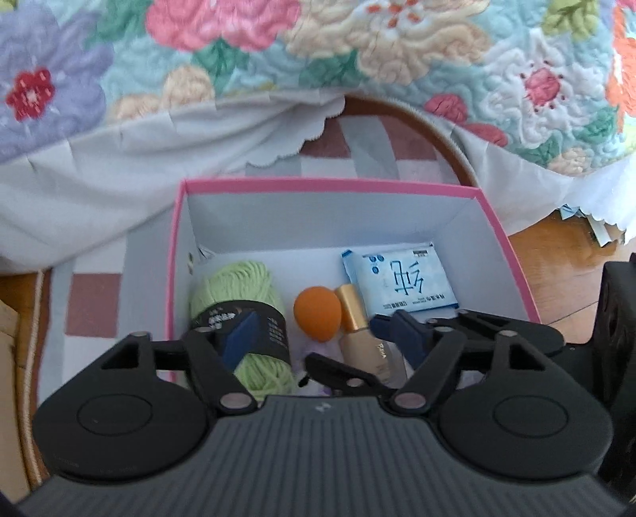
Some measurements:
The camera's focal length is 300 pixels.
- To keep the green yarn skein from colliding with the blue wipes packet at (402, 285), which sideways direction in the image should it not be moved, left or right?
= right
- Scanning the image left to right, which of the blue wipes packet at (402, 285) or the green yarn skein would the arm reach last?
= the blue wipes packet
